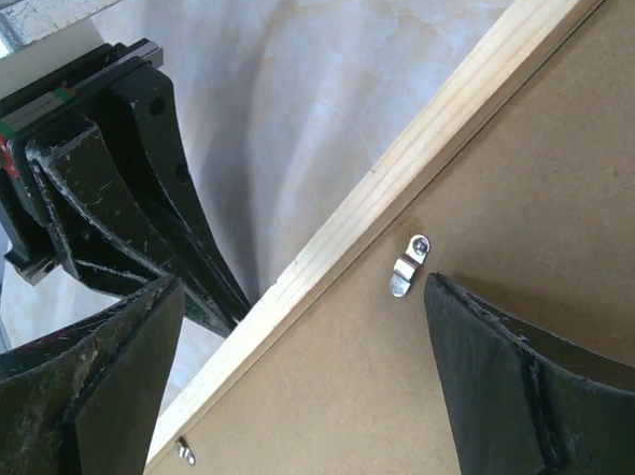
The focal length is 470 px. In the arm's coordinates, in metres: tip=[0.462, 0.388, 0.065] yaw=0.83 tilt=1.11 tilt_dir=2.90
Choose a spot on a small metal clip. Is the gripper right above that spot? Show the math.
Small metal clip: pixel (406, 264)
Spot straight below the gripper: (371, 277)
Offset right in the picture ≈ 0.016 m
Offset up in the picture ≈ 0.005 m
Picture right, in the arm's axes = (cos(yaw), sin(yaw)) = (cos(0.83), sin(0.83)) = (0.675, 0.738)
Picture up, in the arm's axes = (-sin(yaw), cos(yaw)) = (-0.738, 0.675)
Move = offset right × picture right + offset up × picture up = 0.016 × (0.675, 0.738) + 0.005 × (-0.738, 0.675) = (0.007, 0.015) m
New position = tip + move = (0.462, 0.388) + (0.007, 0.015) = (0.469, 0.403) m
Length of the move = √(0.007² + 0.015²) = 0.017 m
Lined up (within 0.02 m)? 0.017 < 0.02, so yes
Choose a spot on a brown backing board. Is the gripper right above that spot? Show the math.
Brown backing board: pixel (593, 214)
Spot straight below the gripper: (371, 277)
Offset right in the picture ≈ 0.074 m
Offset up in the picture ≈ 0.021 m
Picture right, in the arm's axes = (cos(yaw), sin(yaw)) = (cos(0.83), sin(0.83)) = (0.675, 0.738)
Picture up, in the arm's axes = (-sin(yaw), cos(yaw)) = (-0.738, 0.675)
Move = offset right × picture right + offset up × picture up = 0.074 × (0.675, 0.738) + 0.021 × (-0.738, 0.675) = (0.034, 0.069) m
New position = tip + move = (0.462, 0.388) + (0.034, 0.069) = (0.496, 0.457) m
Length of the move = √(0.034² + 0.069²) = 0.077 m
Lined up (within 0.02 m)? 0.077 ≥ 0.02, so no
